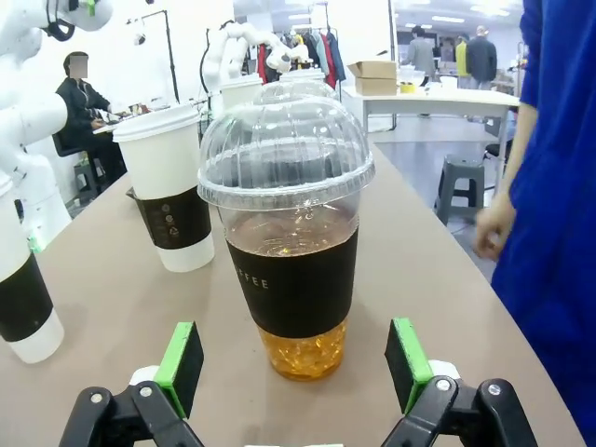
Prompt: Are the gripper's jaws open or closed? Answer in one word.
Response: Open

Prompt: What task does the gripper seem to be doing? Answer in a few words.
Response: Reaching to grasp a drink cup

Prompt: Is the surface at [174, 423] out past 2 inches from the camera? Return a boolean.
Response: True

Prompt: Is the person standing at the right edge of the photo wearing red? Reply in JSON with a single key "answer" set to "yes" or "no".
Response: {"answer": "no"}

Prompt: Which has the larger distance to the camera, the surface at [209, 160] or the table at [113, 278]?
Response: The table at [113, 278].

Prompt: Say the depth of the surface at [97, 140]. Don't use digits.
Response: Ninety-five inches.

